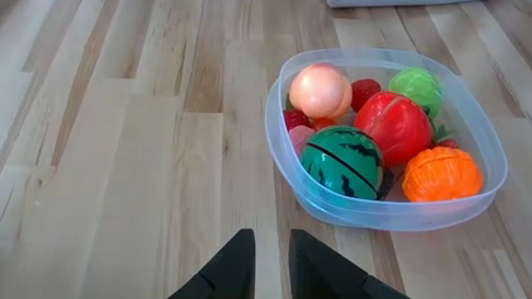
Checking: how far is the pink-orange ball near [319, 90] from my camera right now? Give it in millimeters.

287

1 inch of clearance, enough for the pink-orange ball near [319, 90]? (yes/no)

No.

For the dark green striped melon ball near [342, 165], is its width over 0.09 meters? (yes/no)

No.

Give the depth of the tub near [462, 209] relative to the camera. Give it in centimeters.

24.3

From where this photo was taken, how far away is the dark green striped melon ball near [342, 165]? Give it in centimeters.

24.0

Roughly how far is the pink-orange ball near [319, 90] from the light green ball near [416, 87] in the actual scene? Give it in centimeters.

8.2

